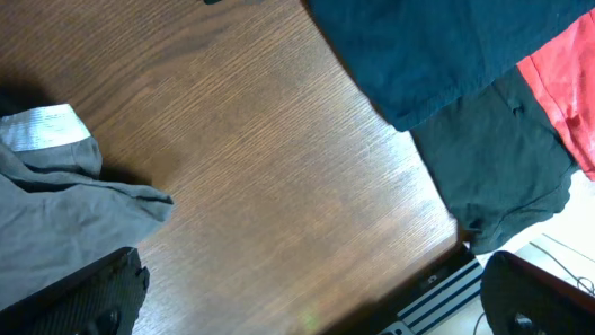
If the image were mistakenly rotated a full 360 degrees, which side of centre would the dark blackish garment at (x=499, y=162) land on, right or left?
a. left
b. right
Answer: b. right
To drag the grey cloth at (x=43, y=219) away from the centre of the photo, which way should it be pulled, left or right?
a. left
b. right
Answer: a. left
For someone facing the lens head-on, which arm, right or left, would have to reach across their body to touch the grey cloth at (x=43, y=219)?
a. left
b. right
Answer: a. left
